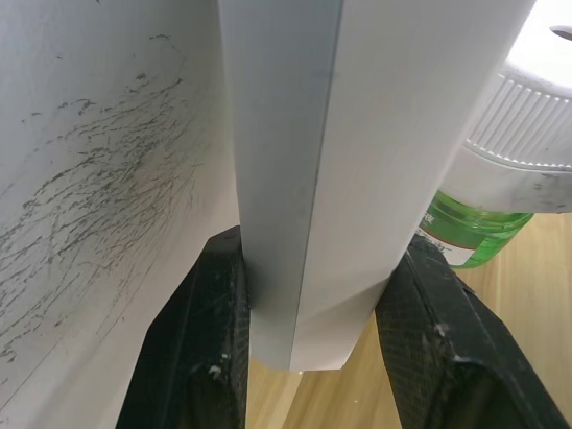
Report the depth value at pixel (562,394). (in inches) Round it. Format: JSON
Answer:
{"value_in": 12}
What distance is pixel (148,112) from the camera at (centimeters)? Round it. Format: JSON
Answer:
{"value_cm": 8}
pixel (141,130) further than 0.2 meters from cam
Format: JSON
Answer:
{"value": false}
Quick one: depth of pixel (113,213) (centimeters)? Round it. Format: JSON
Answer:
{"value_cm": 9}
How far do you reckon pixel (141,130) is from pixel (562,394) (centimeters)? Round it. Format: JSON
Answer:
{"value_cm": 35}
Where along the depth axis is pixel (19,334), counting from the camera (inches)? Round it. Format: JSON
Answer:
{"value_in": 3}
